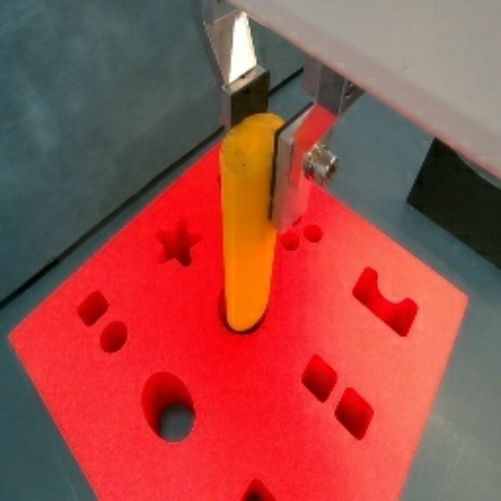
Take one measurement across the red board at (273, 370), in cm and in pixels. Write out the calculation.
Actual size ~ 24.7 cm
Edges: (62, 284), (421, 431)
Size in pixels = sqrt((421 - 62)**2 + (431 - 284)**2) = 388 px
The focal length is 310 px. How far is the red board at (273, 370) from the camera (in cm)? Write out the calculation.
Depth = focal length * actual size / size in pixels = 310 * 24.7 / 388 = 19.7 cm
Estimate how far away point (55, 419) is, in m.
0.18
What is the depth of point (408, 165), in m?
0.36
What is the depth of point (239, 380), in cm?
19.0
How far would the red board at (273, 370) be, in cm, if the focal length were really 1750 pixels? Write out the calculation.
Depth = focal length * actual size / size in pixels = 1750 * 24.7 / 388 = 111.4 cm
